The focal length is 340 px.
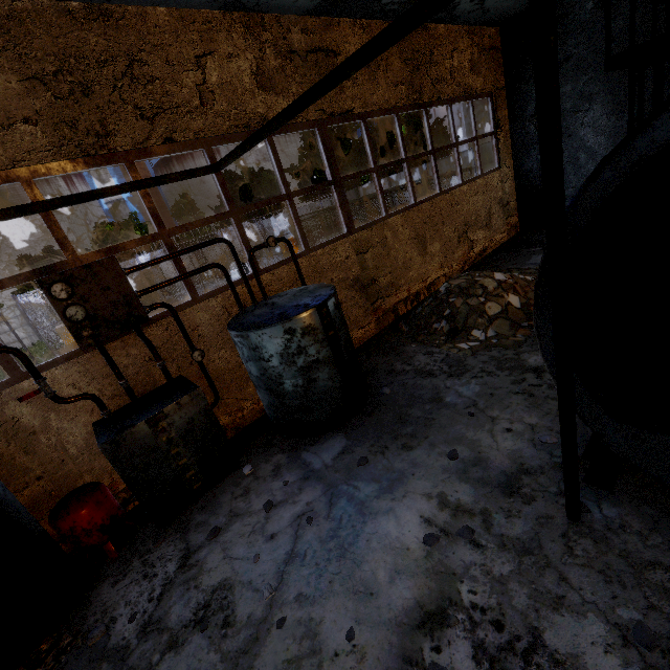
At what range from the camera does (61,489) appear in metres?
4.93

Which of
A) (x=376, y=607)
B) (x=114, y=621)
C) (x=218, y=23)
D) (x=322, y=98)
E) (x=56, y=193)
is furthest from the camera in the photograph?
(x=56, y=193)

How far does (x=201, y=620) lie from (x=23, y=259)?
39308 mm

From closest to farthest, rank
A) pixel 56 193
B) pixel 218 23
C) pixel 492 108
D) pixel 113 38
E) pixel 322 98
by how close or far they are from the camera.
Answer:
1. pixel 113 38
2. pixel 218 23
3. pixel 322 98
4. pixel 492 108
5. pixel 56 193

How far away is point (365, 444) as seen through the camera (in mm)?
5211

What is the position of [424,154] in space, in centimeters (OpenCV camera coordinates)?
(255, -514, 953)

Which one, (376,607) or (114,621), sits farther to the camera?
(114,621)

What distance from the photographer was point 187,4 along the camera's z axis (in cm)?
529

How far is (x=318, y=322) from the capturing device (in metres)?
5.21

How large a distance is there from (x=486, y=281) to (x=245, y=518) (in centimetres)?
685

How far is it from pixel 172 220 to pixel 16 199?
38.9 metres

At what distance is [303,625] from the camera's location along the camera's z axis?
322 centimetres

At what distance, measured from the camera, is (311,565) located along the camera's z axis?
373 centimetres

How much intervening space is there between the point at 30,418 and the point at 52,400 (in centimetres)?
57

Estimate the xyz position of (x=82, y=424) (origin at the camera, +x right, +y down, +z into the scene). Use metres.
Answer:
(-3.78, 1.34, 5.01)

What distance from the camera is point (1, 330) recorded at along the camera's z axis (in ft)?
91.0

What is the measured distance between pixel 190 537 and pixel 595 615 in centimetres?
455

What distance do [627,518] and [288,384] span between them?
4260mm

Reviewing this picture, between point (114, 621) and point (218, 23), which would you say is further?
point (218, 23)

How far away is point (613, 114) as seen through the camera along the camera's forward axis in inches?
407

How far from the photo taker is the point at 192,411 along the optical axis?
5031 millimetres

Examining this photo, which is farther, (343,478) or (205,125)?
(205,125)

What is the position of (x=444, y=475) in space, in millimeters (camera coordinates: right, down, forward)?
(1389, 1788, 4254)
